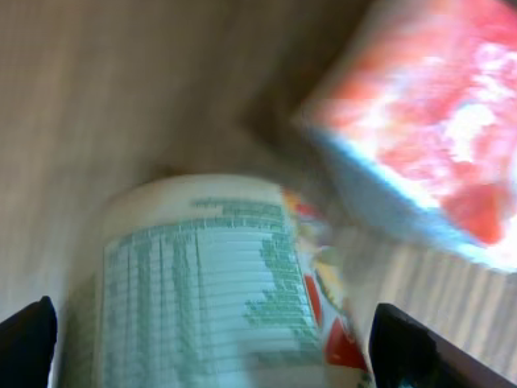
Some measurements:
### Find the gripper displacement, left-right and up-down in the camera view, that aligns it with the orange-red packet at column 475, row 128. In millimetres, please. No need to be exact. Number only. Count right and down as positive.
[+70, -33]

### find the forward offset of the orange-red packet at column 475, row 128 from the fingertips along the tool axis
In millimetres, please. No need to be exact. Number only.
36

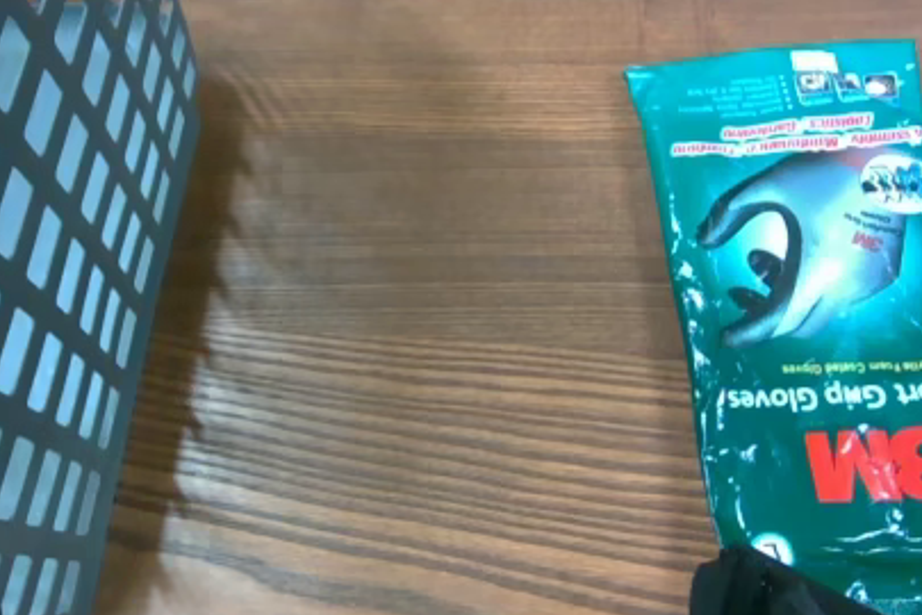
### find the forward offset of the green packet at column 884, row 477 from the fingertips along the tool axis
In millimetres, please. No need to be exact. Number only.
172

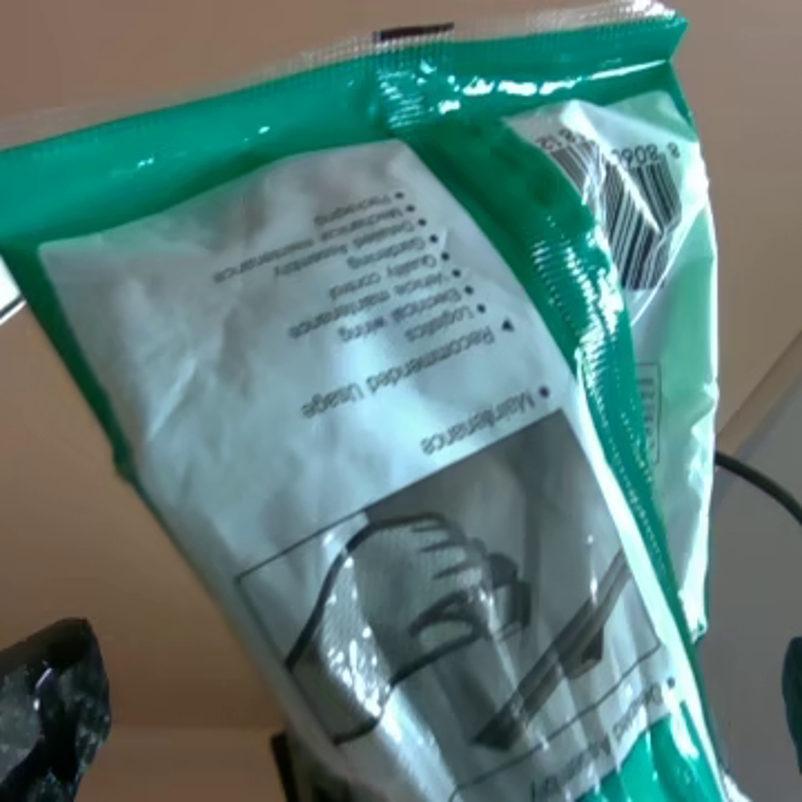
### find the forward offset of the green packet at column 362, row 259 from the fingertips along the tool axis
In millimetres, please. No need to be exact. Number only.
36

